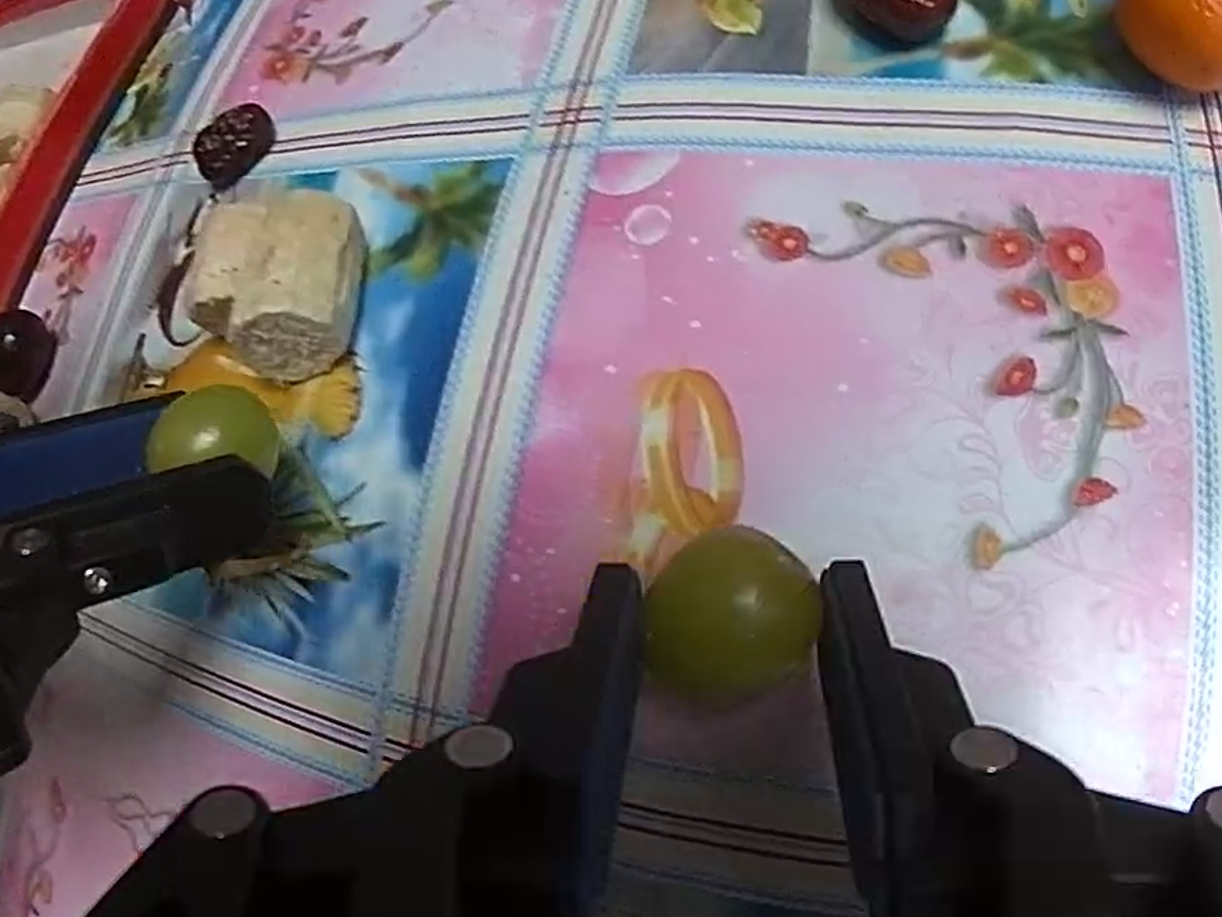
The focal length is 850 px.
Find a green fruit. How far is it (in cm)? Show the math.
Location: (735, 612)
Endpoints: (732, 526), (732, 701)
Size in pixels = 701 - 526 = 175 px
Actual size ~ 2.4 cm
Depth = focal length * actual size / size in pixels = 850 * 2.4 / 175 = 11.7 cm
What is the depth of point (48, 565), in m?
0.095
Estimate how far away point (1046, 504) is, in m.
0.135
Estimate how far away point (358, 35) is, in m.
0.225
